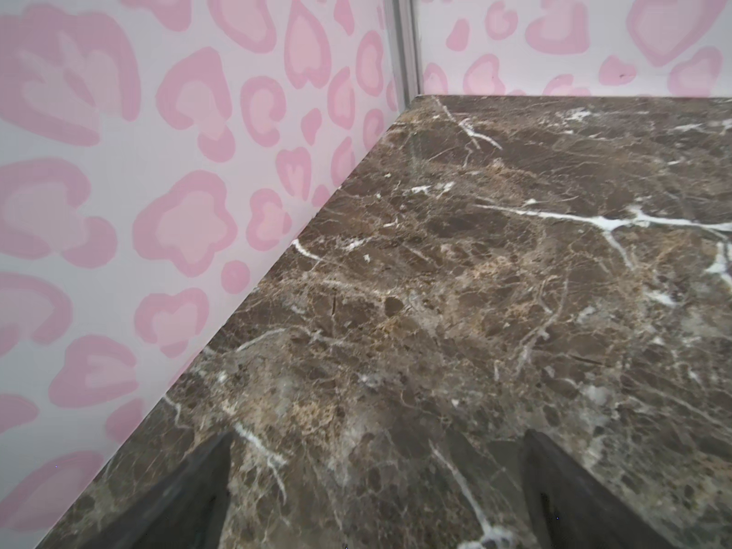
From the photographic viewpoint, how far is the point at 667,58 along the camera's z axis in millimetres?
320

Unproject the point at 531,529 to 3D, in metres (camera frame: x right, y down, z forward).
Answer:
(0.078, 0.112, 0.142)

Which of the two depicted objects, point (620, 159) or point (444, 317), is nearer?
point (444, 317)

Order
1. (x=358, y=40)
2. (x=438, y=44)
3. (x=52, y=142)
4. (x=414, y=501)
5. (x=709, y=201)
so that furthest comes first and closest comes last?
1. (x=438, y=44)
2. (x=358, y=40)
3. (x=709, y=201)
4. (x=52, y=142)
5. (x=414, y=501)

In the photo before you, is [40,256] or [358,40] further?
[358,40]

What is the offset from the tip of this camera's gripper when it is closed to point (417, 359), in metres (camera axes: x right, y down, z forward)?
(0.032, 0.004, 0.113)

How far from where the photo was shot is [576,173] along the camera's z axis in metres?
0.277

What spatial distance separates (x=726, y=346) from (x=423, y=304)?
17.4 centimetres

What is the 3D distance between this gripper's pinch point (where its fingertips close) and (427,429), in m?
0.098

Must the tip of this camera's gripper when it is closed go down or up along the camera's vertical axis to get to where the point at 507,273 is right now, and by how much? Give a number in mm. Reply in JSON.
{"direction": "up", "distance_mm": 51}

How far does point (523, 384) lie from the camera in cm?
18.1

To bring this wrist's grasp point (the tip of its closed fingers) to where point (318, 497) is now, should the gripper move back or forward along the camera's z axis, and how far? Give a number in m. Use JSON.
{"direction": "forward", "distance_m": 0.079}

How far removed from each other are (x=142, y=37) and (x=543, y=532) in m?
0.335

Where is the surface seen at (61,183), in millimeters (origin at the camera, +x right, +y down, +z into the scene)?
(-198, -56, 207)

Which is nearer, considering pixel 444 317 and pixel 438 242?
pixel 444 317

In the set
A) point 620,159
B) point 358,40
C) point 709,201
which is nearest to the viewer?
point 709,201

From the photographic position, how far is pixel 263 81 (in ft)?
0.990

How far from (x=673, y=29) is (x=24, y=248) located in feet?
1.927

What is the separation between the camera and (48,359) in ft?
0.735

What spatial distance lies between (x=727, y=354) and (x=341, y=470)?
0.225 meters

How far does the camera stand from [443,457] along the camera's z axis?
17.0 centimetres

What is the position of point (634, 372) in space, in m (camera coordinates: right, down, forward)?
(0.154, 0.052, 0.170)

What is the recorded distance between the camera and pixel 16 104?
0.601 feet

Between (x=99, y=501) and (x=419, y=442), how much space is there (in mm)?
210

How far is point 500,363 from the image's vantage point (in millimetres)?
192

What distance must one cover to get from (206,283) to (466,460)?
0.268m

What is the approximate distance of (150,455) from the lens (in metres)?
0.215
